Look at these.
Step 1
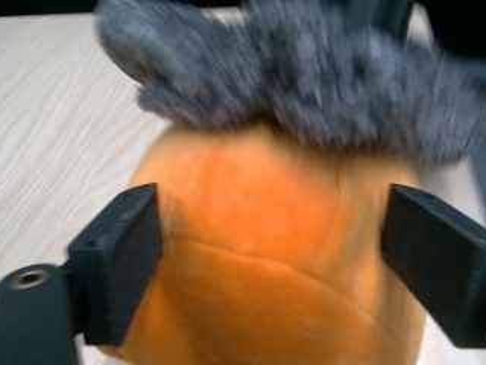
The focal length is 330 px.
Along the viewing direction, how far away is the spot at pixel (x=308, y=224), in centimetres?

The spot at pixel (x=308, y=224) sits 9.5 cm from the camera.

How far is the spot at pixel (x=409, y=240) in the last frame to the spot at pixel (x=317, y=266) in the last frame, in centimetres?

The distance of the spot at pixel (x=409, y=240) in the last frame from the spot at pixel (x=317, y=266) in the last frame is about 2.4 cm.

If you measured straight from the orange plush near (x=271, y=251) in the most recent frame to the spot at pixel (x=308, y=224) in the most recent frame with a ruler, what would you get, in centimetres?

As the crow flies, the orange plush near (x=271, y=251) in the most recent frame to the spot at pixel (x=308, y=224) in the most recent frame is 1.9 cm.

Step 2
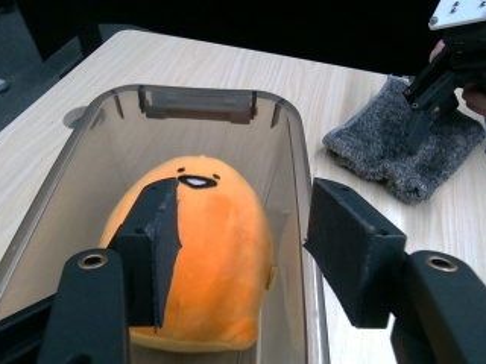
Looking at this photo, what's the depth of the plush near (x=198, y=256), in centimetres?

The estimated depth of the plush near (x=198, y=256) from the camera is 19.8 cm.

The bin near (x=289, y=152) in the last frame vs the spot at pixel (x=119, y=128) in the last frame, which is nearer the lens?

Measured from the camera, the closer of the bin near (x=289, y=152) in the last frame and the spot at pixel (x=119, y=128) in the last frame is the bin near (x=289, y=152) in the last frame.

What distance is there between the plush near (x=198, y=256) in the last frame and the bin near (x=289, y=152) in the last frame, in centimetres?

The actual distance between the plush near (x=198, y=256) in the last frame and the bin near (x=289, y=152) in the last frame is close to 9.5 cm.

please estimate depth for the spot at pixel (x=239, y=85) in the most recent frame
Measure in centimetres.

The spot at pixel (x=239, y=85) in the most recent frame has a depth from the camera of 49.4 cm.

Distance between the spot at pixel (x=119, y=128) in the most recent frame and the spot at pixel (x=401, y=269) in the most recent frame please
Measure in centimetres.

The segment joining the spot at pixel (x=119, y=128) in the most recent frame and the spot at pixel (x=401, y=269) in the most recent frame has a length of 25.1 cm.

